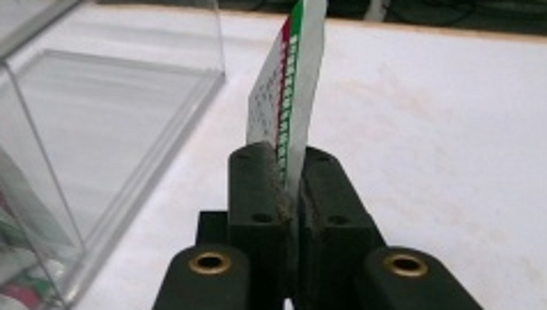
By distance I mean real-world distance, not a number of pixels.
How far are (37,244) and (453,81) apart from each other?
264 millimetres

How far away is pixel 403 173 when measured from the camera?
0.869 feet

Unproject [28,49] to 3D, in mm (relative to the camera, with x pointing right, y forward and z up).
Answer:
(-79, 156, 34)

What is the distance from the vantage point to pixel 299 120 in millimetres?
98

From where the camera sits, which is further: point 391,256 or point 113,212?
point 113,212

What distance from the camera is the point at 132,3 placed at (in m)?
0.211

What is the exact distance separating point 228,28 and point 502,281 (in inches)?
10.57

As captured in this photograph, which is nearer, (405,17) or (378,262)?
(378,262)

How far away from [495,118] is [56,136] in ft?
0.790

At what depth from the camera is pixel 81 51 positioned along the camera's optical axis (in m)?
0.183

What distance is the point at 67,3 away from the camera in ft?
0.566

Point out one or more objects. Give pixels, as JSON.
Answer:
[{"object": "sachet", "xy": [295, 76]}]

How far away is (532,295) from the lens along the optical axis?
210 mm

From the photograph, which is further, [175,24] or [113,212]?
[175,24]

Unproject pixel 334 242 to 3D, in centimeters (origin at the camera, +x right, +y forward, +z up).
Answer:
(0.9, 7.8, -1.4)

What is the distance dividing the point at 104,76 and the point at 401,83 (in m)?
0.198

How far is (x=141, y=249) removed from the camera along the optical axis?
22.8 centimetres

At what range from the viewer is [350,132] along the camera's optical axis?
0.956ft
